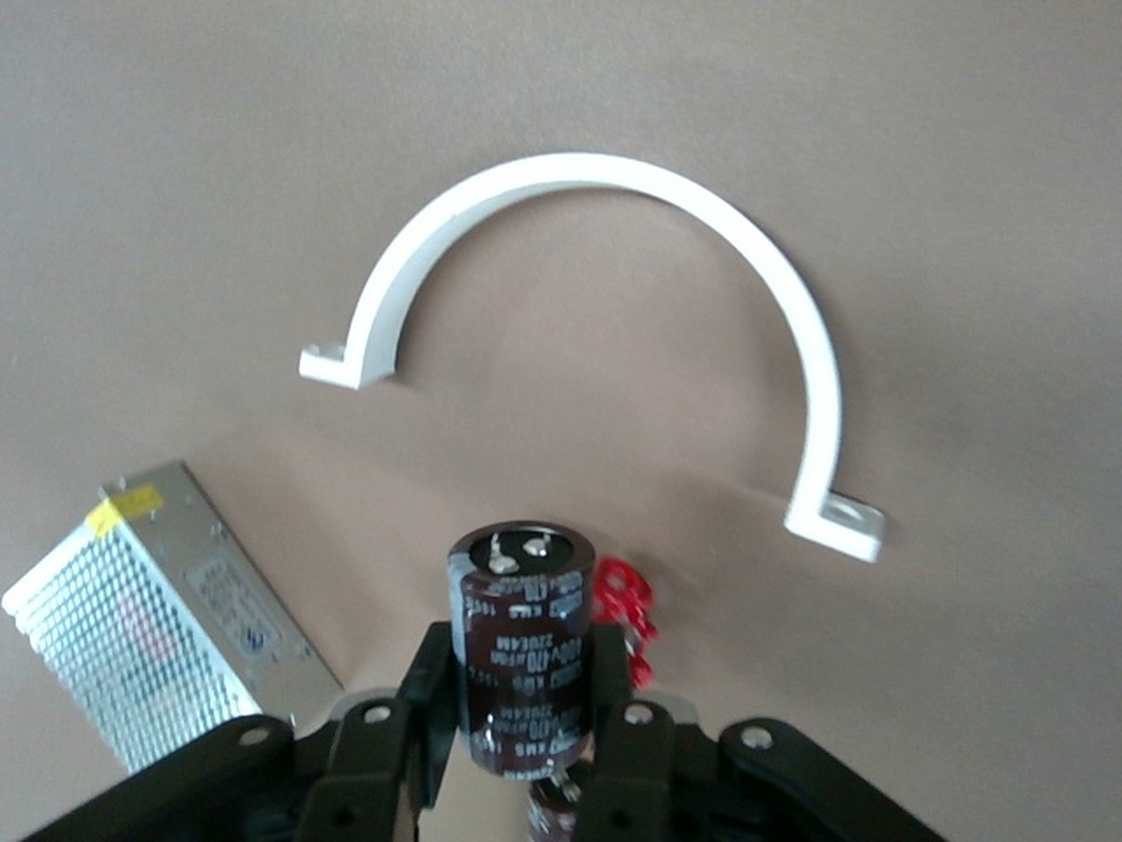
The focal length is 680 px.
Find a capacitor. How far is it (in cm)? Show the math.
Position in the image: (518, 644)
Endpoints: (523, 521), (523, 779)
Size in the image = 779 - 521 = 258 px
Actual size ≈ 5.3 cm
Distance from the camera = focal length × actual size / size in the image = 680 × 5.3 / 258 = 14.0 cm
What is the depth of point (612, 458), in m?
0.237
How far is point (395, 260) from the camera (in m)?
0.220
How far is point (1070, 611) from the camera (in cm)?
20.5
